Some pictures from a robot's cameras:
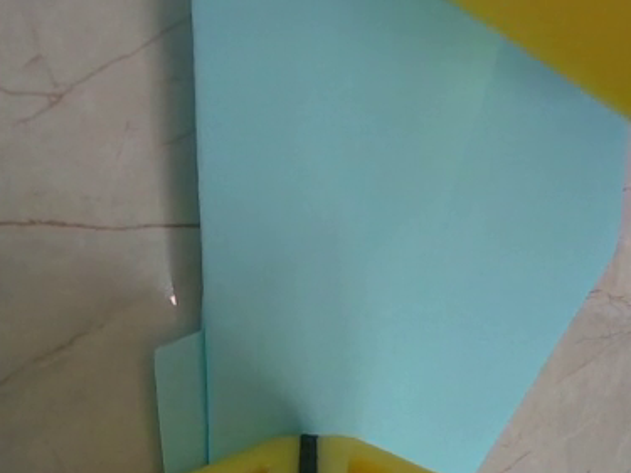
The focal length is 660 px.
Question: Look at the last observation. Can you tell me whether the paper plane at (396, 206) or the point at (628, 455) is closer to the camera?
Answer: The paper plane at (396, 206) is closest.

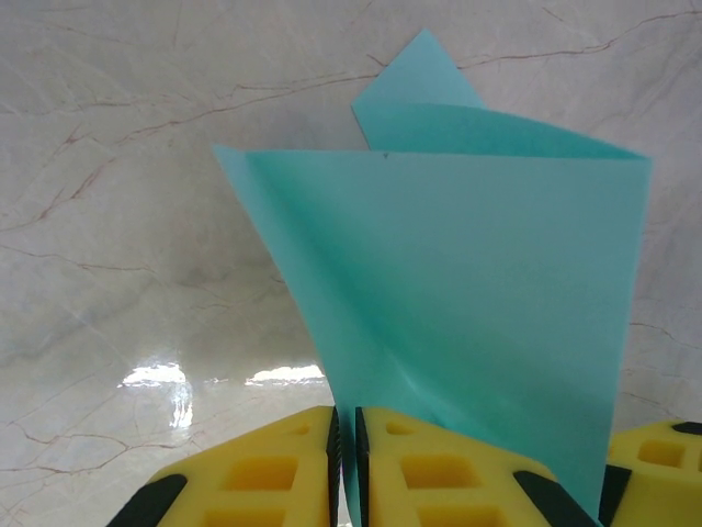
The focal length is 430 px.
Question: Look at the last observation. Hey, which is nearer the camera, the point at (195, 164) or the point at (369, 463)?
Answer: The point at (369, 463) sits closer.

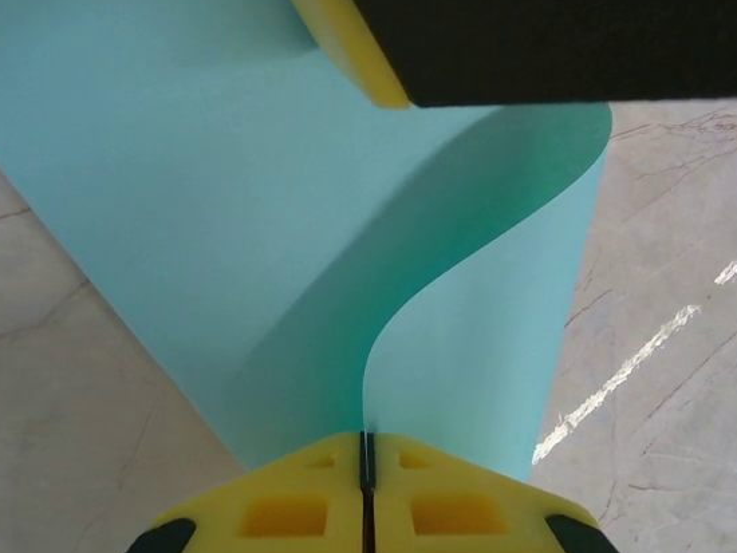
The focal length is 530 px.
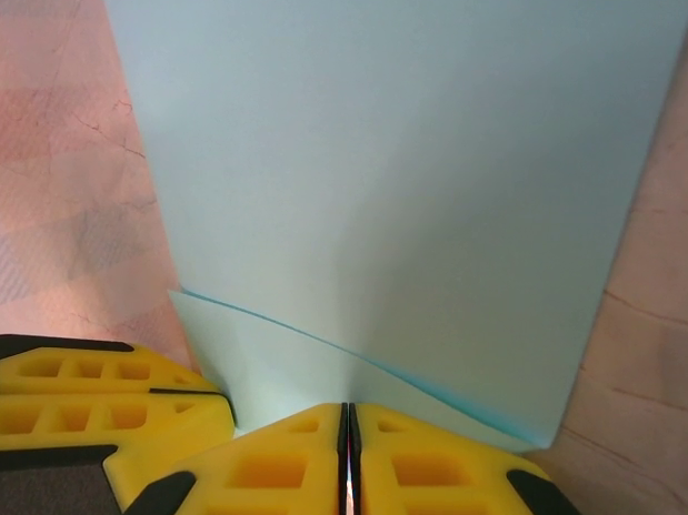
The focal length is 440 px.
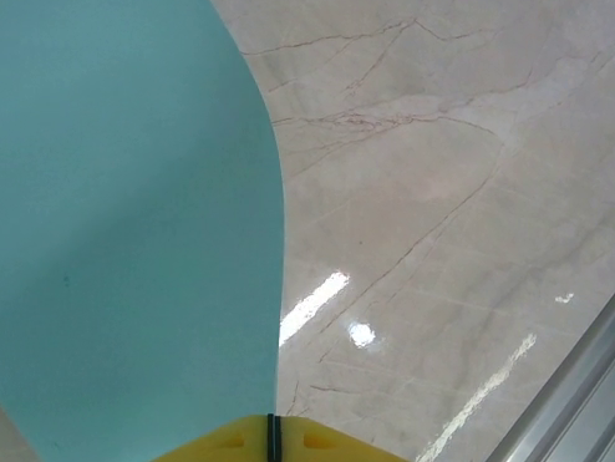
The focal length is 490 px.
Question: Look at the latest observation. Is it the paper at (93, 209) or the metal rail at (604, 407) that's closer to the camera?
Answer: The paper is closer to the camera.

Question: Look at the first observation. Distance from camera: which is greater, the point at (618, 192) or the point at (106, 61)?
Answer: The point at (618, 192), I'd say.

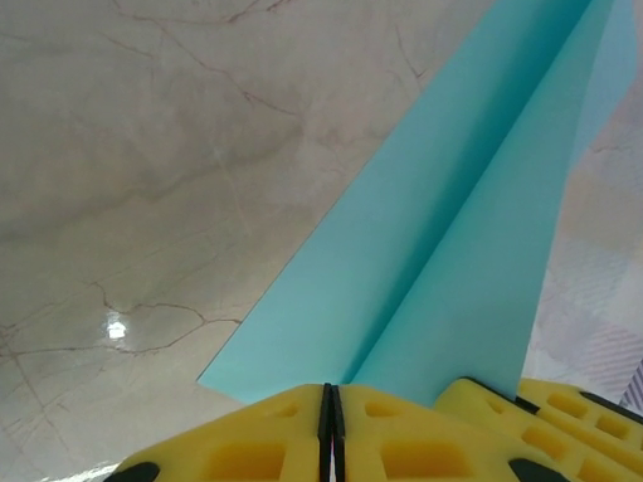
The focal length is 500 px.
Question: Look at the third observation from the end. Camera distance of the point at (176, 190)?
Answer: Somewhere near 10.9 cm.

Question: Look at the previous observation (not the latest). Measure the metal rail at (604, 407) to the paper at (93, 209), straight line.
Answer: Roughly 24.8 cm in a straight line.

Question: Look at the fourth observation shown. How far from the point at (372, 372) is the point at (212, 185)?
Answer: Approximately 5.4 cm.

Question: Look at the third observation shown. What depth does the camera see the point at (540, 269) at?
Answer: I'd say 11.4 cm.

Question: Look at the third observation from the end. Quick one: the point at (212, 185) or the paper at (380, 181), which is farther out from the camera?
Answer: The point at (212, 185), I'd say.

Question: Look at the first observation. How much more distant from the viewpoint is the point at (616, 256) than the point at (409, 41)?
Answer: The point at (616, 256) is farther by 6.0 cm.

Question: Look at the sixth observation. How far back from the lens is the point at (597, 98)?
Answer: Somewhere near 20.4 cm.

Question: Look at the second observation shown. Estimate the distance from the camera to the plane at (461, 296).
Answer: Depth: 12.1 cm.

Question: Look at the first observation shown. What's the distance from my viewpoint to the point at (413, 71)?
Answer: I'd say 9.2 cm.

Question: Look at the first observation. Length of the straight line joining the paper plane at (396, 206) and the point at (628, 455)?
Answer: Close to 12.9 cm.

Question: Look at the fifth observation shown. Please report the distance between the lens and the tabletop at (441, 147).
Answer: Estimated at 19.6 cm.

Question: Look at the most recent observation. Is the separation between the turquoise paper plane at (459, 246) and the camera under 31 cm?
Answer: yes

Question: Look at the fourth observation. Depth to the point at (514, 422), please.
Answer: Estimated at 6.9 cm.

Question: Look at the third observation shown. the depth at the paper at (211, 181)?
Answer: I'd estimate 8.6 cm.

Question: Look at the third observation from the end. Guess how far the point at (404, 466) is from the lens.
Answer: 6.9 cm from the camera.

